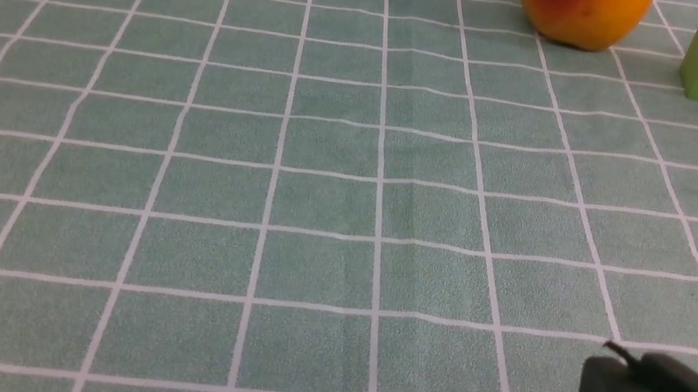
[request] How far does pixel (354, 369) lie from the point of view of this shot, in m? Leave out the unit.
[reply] 0.242
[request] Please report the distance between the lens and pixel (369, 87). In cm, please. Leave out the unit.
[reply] 38.7
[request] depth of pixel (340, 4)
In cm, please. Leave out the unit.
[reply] 45.8
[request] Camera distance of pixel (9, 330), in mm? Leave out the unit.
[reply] 233
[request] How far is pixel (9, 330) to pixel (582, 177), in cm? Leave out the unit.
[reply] 26.3
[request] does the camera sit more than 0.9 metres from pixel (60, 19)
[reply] No.
